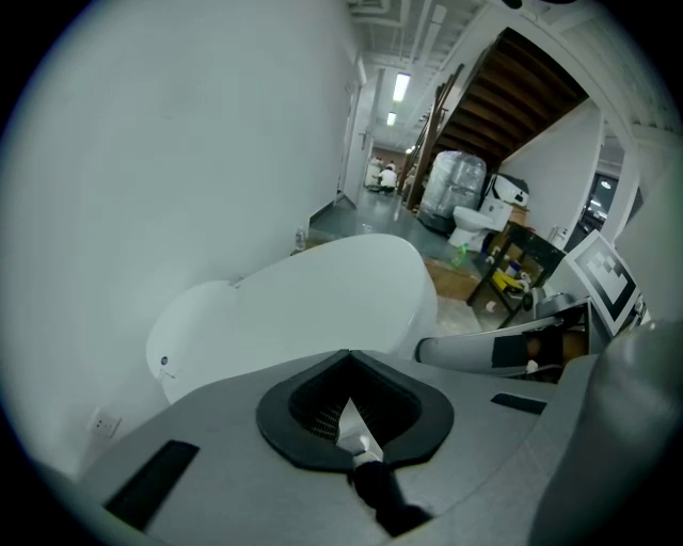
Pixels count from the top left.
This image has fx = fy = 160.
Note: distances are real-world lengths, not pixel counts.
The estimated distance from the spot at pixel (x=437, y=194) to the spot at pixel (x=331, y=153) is 1.39 meters.
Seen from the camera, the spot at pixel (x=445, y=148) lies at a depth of 2.08 meters.
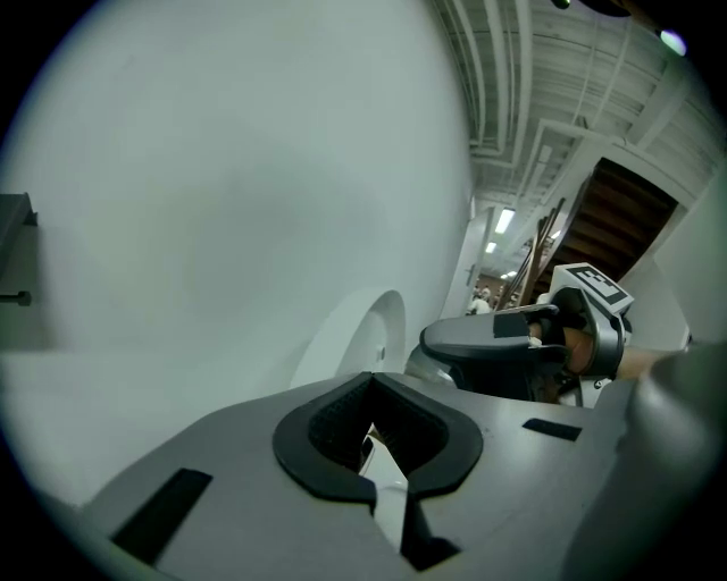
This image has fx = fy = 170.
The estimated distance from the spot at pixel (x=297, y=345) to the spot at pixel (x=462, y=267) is 2.65 meters.
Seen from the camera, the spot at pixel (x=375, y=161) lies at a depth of 0.39 meters.
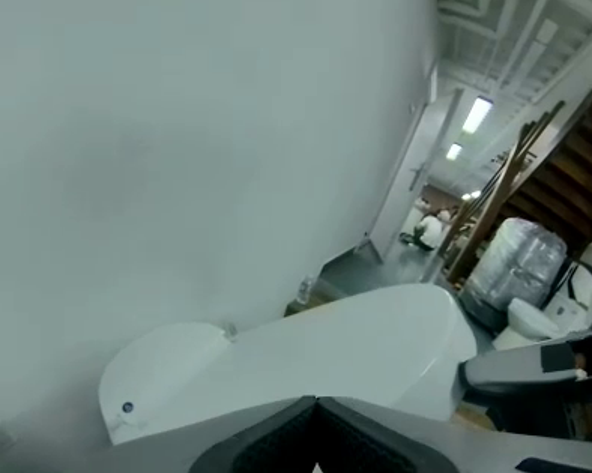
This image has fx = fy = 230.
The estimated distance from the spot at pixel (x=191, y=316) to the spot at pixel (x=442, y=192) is 6.09 meters.
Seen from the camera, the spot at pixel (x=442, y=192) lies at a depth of 5.08 meters.
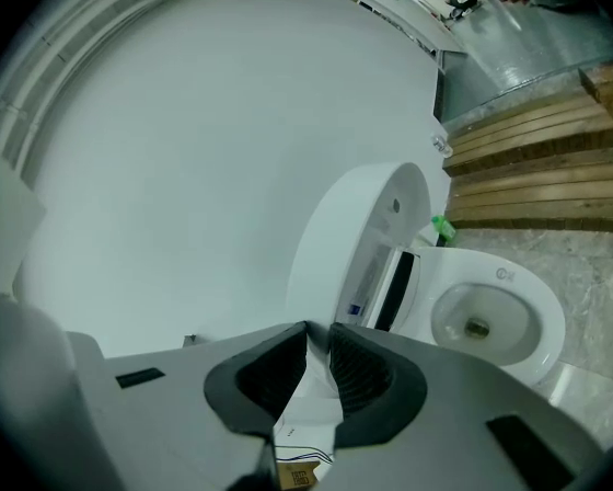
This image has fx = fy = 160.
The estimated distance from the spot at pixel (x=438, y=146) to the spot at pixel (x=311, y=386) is 1.50 meters.
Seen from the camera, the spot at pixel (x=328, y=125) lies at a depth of 0.61 meters.
